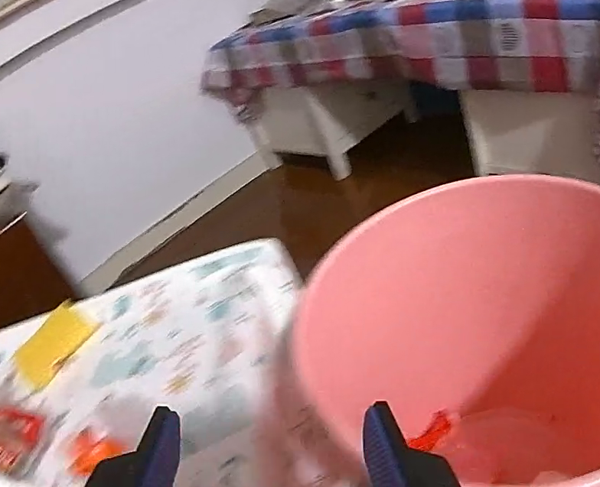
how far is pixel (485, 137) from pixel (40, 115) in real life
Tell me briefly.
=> About 4.1 feet apart.
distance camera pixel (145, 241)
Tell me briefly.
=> 5.1 feet.
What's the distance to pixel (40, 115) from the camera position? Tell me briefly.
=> Approximately 4.0 feet.
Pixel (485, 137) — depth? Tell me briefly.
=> Depth: 3.4 feet.
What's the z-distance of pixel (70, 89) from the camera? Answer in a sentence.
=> Its depth is about 4.2 feet.
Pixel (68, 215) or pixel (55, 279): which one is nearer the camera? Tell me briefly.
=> Going with pixel (55, 279).
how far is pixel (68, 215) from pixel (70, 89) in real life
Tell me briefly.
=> About 1.3 feet apart.
